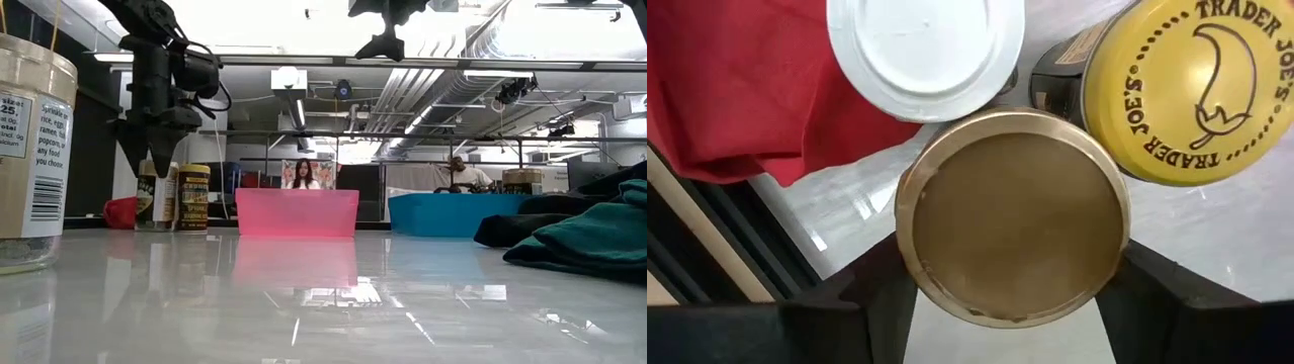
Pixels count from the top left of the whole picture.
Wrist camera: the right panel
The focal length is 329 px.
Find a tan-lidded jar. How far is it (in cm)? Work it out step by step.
Pixel: (1011, 218)
Endpoints: (932, 300), (1093, 138)
Size in pixels = √((1093 − 932)² + (300 − 138)²) = 228 px
True size ≈ 5.7 cm
Distance = focal length × true size ÷ size in pixels = 329 × 5.7 ÷ 228 = 8.2 cm
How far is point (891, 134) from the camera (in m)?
0.163
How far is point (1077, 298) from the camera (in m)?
0.088
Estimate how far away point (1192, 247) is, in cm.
20.7
